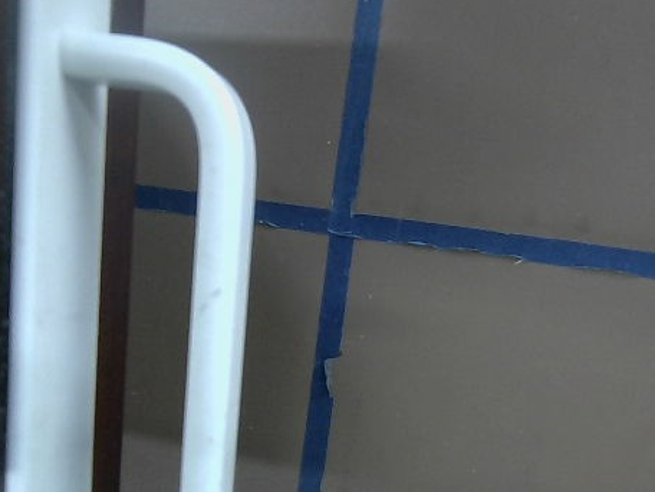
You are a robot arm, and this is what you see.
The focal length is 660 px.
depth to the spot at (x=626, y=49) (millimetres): 246
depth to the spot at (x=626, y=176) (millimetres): 249
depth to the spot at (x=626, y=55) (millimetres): 246
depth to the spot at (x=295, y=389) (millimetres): 272
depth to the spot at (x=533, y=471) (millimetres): 261
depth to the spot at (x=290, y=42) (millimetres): 263
